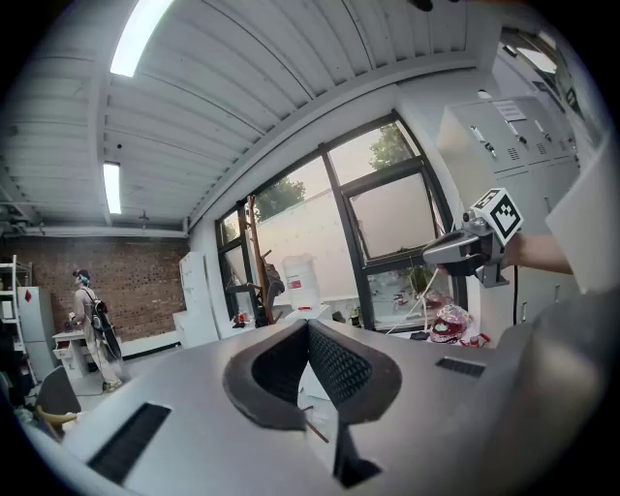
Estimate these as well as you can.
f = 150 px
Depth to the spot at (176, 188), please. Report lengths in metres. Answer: 1.9
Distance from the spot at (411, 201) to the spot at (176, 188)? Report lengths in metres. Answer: 3.4
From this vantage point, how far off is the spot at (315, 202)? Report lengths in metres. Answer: 1.7
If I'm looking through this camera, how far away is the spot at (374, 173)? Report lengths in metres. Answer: 1.3
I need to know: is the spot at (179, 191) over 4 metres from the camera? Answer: no
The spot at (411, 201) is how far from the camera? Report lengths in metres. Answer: 1.2
